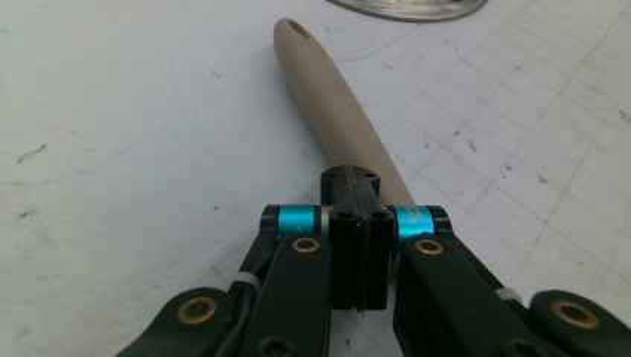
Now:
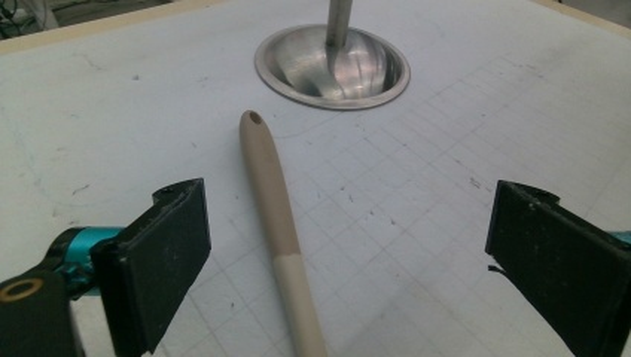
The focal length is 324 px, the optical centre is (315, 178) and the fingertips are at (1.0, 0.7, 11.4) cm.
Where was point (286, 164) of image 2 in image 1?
[365, 99]
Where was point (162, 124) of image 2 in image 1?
[158, 43]
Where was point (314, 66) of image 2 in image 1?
out of view
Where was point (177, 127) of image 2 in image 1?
[183, 47]
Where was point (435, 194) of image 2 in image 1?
[582, 135]
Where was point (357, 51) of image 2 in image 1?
out of view
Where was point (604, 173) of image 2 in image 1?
out of view
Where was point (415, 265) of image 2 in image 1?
[599, 245]
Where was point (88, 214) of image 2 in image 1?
[53, 198]
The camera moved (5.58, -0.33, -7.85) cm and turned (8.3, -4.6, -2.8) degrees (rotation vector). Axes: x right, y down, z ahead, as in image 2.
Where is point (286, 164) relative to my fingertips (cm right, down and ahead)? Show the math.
Same point in image 1: (365, 99)
Lens distortion: small
With the camera's turn undone = (365, 99) rotated by (-8.3, 4.6, 2.8) degrees = (393, 150)
Parallax in x = 393 - 286 = 107 px
Pixels from centre = 393 - 315 = 78 px
Depth = (focal length * move right - pixels from centre * move ahead) / parallax = (324 * 5.58 - 78 * (-7.85)) / 107 = (1807.92 - (-612.3)) / 107 = 2420.22 / 107 = 22.6 cm
Right of the camera = (x - centre x) * depth / focal length = (286 - 315) * 22.6 / 324 = -2.0 cm
Down from the camera = (y - centre y) * depth / focal length = (164 - 178) * 22.6 / 324 = -1.0 cm
From the fingertips = (right, down, depth) - fingertips = (-2.0, -1.0, 22.6) - (1.0, 0.7, 11.4) = (-3.0, -1.7, 11.2) cm
Between the fingers? no
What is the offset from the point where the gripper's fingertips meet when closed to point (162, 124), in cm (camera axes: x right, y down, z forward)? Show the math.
Same point in image 1: (158, 43)
Lens distortion: small
With the camera's turn undone = (158, 43) rotated by (-8.3, 4.6, 2.8) degrees = (201, 93)
Parallax in x = 201 - 162 = 39 px
Pixels from centre = 201 - 315 = -114 px
Depth = (focal length * move right - pixels from centre * move ahead) / parallax = (324 * 5.58 - (-114) * (-7.85)) / 39 = (1807.92 - 894.9) / 39 = 913.02 / 39 = 23.4 cm
Right of the camera = (x - centre x) * depth / focal length = (162 - 315) * 23.4 / 324 = -11.0 cm
Down from the camera = (y - centre y) * depth / focal length = (124 - 178) * 23.4 / 324 = -3.9 cm
From the fingertips = (right, down, depth) - fingertips = (-11.0, -3.9, 23.4) - (1.0, 0.7, 11.4) = (-12.0, -4.6, 12.0) cm
Between the fingers? no
